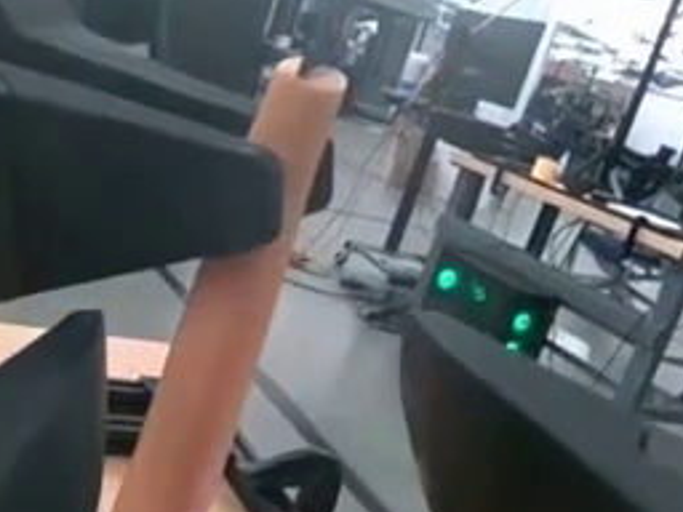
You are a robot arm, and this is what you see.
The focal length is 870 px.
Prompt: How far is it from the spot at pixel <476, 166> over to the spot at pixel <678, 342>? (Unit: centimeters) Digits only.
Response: 109.6

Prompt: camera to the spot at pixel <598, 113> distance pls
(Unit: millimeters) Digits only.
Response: 4028

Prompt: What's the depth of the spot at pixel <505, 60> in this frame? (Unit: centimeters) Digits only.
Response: 431.0

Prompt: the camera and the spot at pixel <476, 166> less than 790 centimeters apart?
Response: Yes.

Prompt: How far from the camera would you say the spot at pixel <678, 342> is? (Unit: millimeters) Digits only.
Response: 3908

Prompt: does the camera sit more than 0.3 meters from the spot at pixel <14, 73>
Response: No.

